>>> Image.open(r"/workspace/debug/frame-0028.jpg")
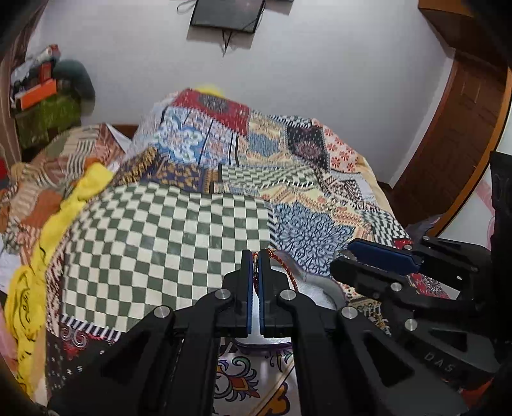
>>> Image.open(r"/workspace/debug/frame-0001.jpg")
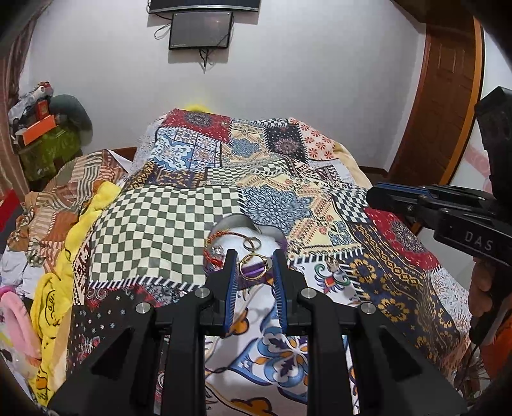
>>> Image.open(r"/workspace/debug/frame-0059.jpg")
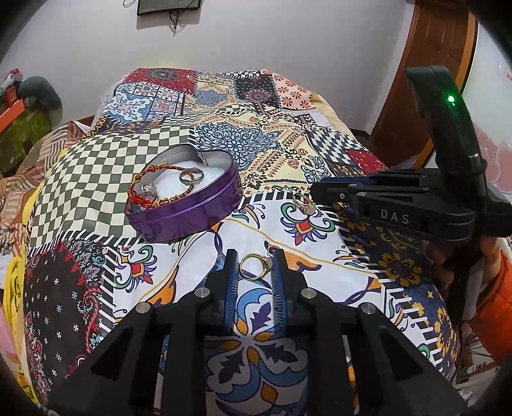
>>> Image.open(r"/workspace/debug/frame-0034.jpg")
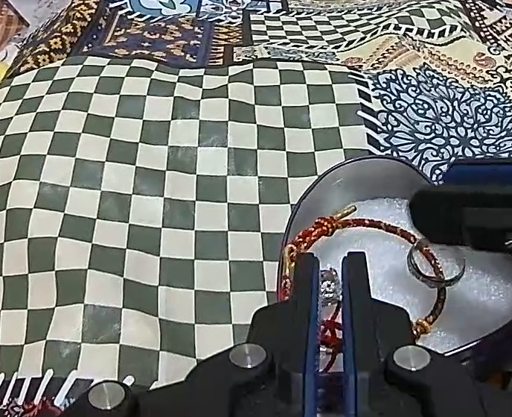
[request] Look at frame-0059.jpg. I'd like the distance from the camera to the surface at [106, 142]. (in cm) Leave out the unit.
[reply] 20.7
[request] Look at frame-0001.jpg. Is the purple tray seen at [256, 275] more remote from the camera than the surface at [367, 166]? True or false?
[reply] False
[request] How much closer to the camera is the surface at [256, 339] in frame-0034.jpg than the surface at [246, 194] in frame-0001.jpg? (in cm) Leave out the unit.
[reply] 25.3
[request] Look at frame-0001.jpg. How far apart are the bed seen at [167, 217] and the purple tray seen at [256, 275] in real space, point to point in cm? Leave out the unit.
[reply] 16.4
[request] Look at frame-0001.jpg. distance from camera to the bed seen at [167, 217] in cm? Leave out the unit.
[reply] 27.7
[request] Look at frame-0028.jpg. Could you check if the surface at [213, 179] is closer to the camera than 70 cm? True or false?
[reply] True
